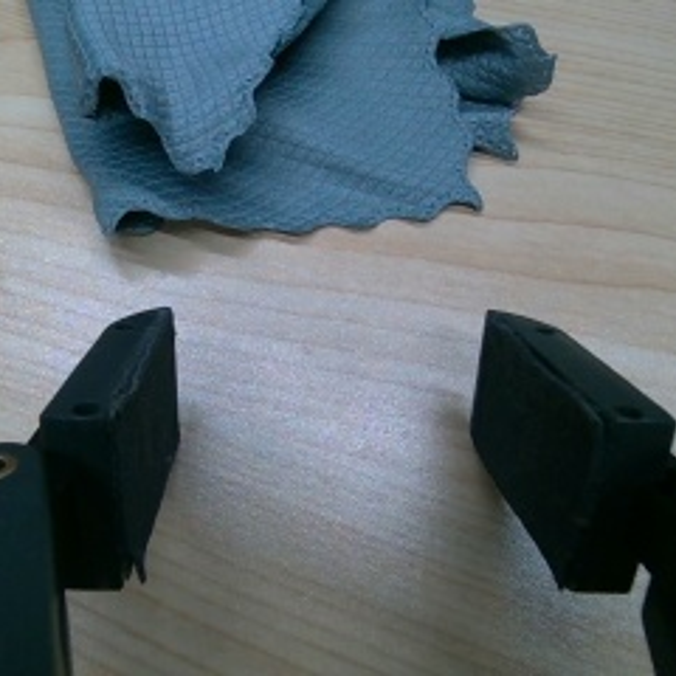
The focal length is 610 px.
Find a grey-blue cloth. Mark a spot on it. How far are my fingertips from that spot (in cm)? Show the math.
Where the fingertips would meet: at (325, 385), depth ≈ 11.2 cm
Grey-blue cloth: at (288, 116), depth ≈ 13.5 cm
Ahead = object depth - fingertip depth = 13.5 - 11.2 = 2.3 cm
Right of the fingertips ≈ -0.6 cm
Down from the fingertips ≈ -5.8 cm
Distance = sqrt(ahead^2 + right^2 + down^2) = sqrt(2.3^2 + (-0.6)^2 + (-5.8)^2) = 6.3 cm
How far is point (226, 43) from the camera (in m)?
0.128
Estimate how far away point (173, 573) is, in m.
0.096
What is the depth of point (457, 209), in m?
0.132
